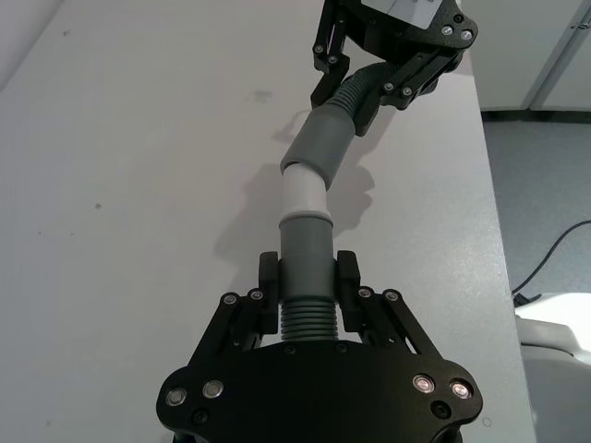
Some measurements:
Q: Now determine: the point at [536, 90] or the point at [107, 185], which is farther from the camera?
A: point at [536, 90]
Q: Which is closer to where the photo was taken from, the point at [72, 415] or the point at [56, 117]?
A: point at [72, 415]
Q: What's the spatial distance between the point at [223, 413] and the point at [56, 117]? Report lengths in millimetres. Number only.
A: 348
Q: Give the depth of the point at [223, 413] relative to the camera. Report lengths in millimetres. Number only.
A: 92
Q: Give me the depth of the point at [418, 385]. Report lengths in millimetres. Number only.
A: 100
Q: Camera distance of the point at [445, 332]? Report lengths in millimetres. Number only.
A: 237
